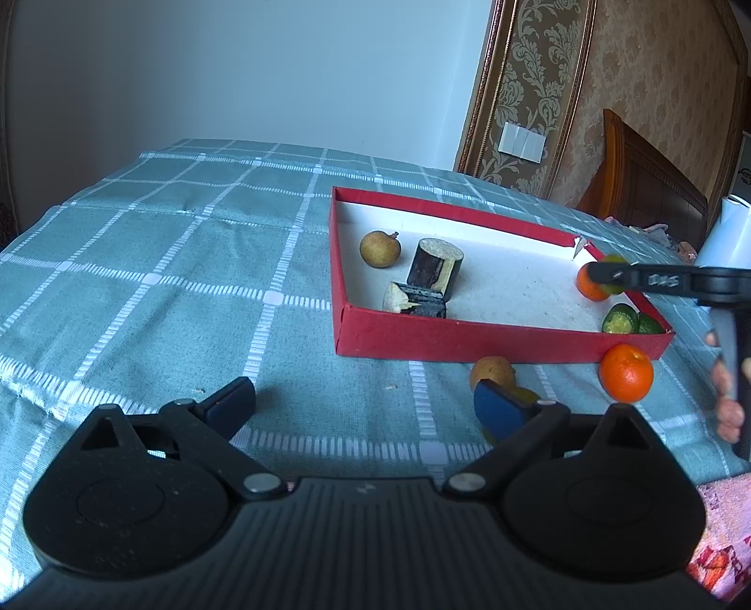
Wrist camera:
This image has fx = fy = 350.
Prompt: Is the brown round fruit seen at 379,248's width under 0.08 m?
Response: yep

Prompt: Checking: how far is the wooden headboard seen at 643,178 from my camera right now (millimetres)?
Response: approximately 1066 mm

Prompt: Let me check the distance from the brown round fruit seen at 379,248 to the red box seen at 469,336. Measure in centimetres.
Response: approximately 10.4 cm

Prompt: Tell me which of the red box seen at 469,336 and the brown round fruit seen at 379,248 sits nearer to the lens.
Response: the red box

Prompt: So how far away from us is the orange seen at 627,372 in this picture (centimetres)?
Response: approximately 18.7 cm

